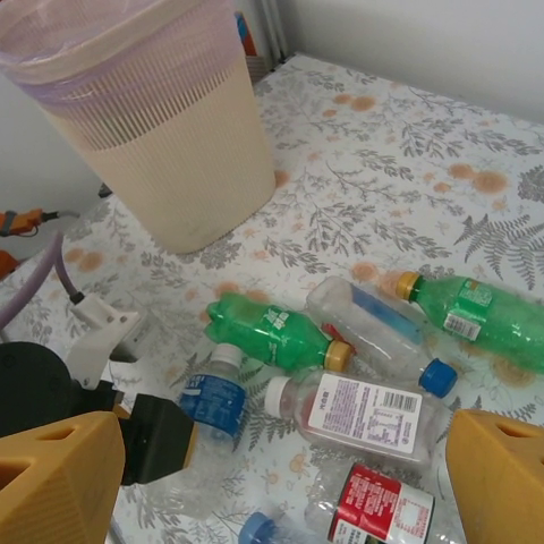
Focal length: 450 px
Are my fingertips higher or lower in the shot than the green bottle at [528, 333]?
Lower
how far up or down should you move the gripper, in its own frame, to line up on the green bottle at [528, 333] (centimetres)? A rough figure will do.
Down: 15 centimetres
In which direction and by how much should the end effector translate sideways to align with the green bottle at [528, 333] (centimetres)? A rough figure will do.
Right: 21 centimetres
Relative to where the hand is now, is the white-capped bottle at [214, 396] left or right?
Left
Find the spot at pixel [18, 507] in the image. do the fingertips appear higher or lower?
Higher
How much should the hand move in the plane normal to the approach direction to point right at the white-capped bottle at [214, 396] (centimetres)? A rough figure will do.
Left: 6 centimetres and down: 22 centimetres
